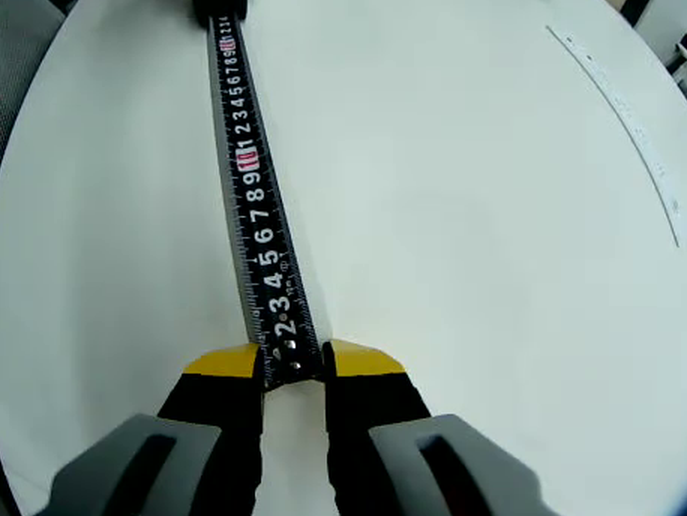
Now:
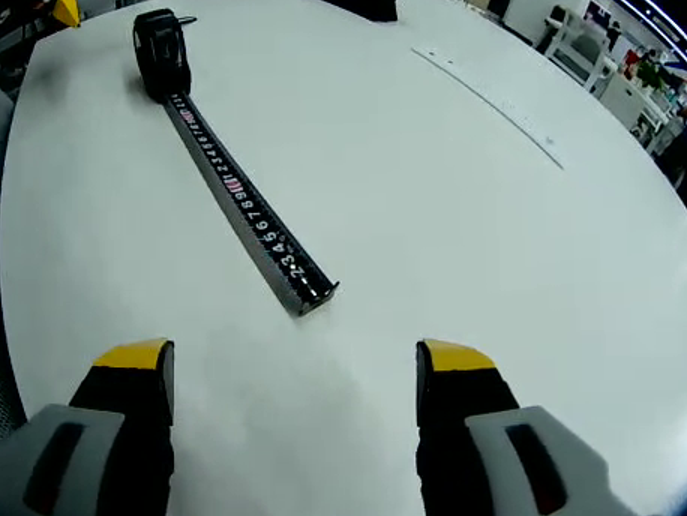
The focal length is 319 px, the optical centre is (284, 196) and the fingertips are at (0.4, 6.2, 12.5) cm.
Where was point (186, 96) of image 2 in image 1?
[237, 21]
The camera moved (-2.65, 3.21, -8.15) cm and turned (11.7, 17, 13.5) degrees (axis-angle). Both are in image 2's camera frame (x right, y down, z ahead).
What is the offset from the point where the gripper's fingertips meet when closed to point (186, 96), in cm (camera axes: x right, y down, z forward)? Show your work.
In image 1: (237, 21)
Lens distortion: noticeable, but triangulation still works here
With the camera's turn undone = (237, 21) rotated by (-11.7, -17, -13.5) degrees = (107, 111)
Shift in x = 107 - 186 = -79 px
Pixels from centre = 107 - 284 = -177 px
Depth = (focal length * move right - pixels from centre * move ahead) / shift = (319 * (-2.65) - (-177) * (-8.15)) / (-79) = (-845.35 - 1442.55) / (-79) = -2287.9 / (-79) = 29.0 cm
Right of the camera: about -9.5 cm
Down from the camera: about -9.7 cm
Offset = (right, down, depth) - fingertips = (-9.5, -9.7, 29.0) - (0.4, 6.2, 12.5) = (-9.9, -15.9, 16.5) cm
Between the fingers? no
